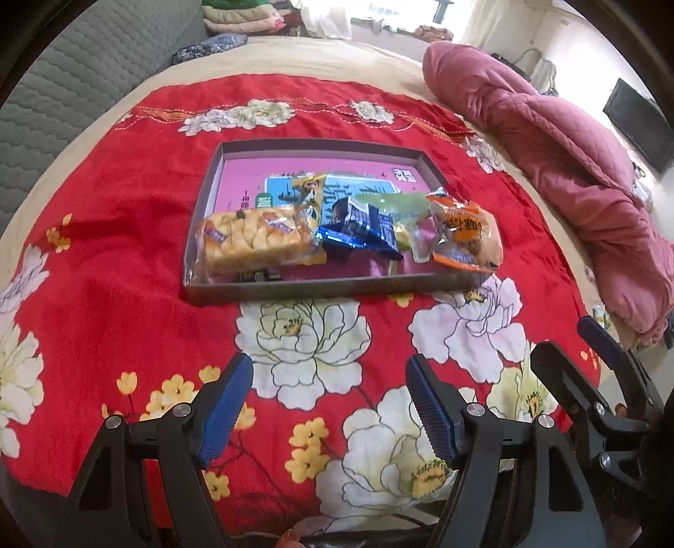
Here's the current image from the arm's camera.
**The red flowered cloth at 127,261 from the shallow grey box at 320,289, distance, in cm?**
Approx. 20.3 cm.

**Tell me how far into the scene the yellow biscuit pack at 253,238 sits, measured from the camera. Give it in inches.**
Approx. 7.3 in.

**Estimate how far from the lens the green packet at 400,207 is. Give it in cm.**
Approx. 25.6 cm.

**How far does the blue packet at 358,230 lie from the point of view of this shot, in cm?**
Approx. 20.2 cm.

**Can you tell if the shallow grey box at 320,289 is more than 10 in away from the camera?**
No.

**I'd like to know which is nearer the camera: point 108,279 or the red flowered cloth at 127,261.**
Point 108,279.

